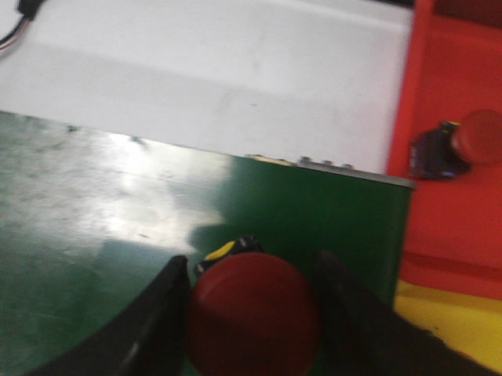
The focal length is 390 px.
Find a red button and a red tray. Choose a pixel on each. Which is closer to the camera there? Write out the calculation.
Red button: pixel (253, 314), depth ≈ 9.9 cm
Red tray: pixel (455, 211), depth ≈ 31.4 cm
Comparison: 9.9 < 31.4
Answer: red button
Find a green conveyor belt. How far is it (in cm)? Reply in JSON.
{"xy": [101, 235], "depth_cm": 22.6}
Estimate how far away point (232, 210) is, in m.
0.23
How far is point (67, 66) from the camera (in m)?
0.31
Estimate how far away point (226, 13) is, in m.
0.33
